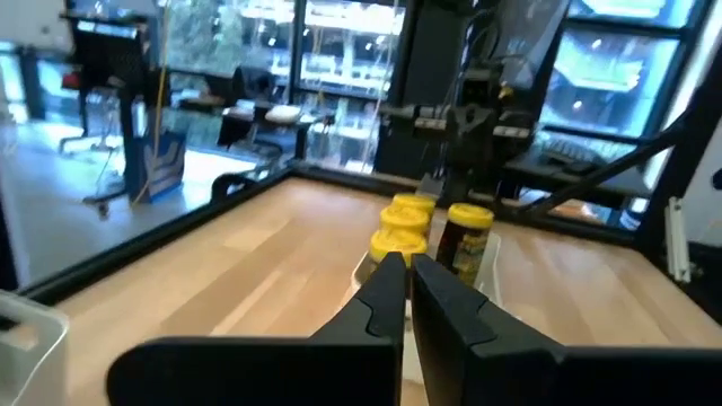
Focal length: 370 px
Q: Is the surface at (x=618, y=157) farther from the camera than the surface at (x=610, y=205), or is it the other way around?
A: My answer is the surface at (x=610, y=205).
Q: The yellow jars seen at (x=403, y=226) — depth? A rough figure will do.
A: 0.35 m, roughly.
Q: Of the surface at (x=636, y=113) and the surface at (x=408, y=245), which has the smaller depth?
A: It looks like the surface at (x=408, y=245) is nearer.
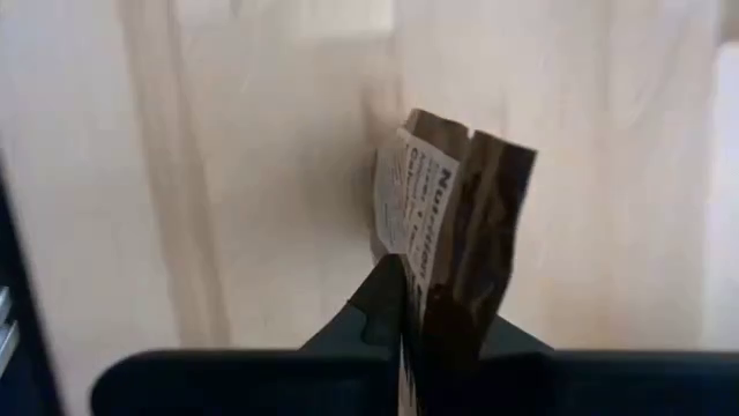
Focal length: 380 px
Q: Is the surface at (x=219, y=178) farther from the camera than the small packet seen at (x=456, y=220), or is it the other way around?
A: My answer is the surface at (x=219, y=178).
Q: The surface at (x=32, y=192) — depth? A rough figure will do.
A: 0.18 m, roughly.
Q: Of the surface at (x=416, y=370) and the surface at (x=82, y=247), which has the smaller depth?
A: It looks like the surface at (x=416, y=370) is nearer.
